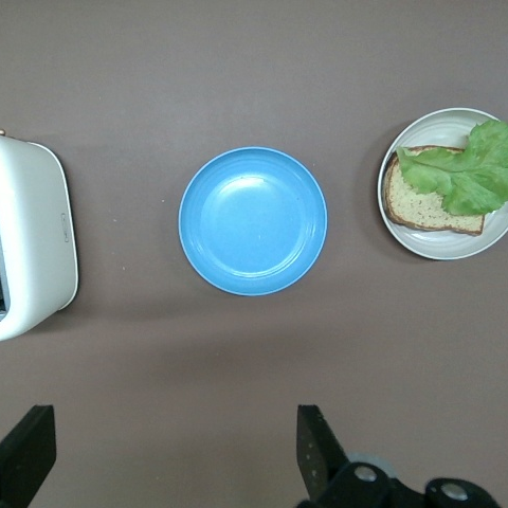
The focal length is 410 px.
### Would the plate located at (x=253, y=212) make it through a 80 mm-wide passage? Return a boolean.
False

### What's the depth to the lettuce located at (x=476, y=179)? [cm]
53.6 cm from the camera.

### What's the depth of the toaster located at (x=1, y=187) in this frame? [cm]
The depth is 41.0 cm.

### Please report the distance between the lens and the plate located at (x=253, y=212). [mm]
564 mm from the camera.

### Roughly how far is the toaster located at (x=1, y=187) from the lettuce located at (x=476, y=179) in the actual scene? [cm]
I'd say 57.8 cm.

